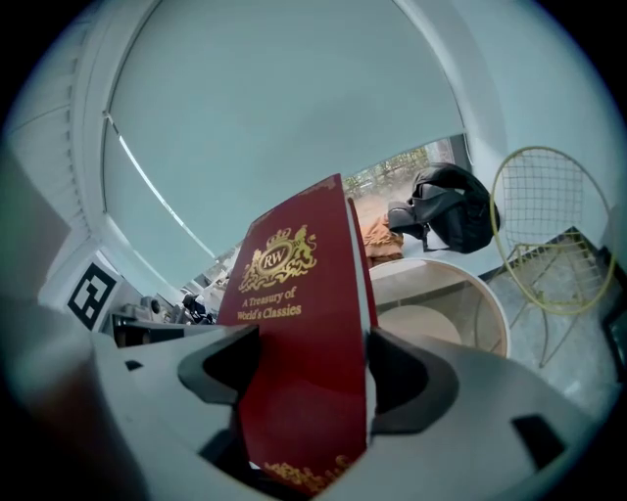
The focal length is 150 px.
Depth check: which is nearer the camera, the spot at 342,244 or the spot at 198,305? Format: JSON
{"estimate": "spot at 342,244"}
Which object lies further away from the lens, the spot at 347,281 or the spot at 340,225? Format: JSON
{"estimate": "spot at 340,225"}
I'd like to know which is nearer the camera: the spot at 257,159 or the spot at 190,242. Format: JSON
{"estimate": "spot at 257,159"}
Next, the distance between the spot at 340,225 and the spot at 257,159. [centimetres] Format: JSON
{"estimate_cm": 66.6}
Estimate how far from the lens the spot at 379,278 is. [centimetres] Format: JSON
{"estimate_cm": 58.8}
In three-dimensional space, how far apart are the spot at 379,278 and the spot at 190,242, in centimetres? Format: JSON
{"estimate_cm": 139.4}
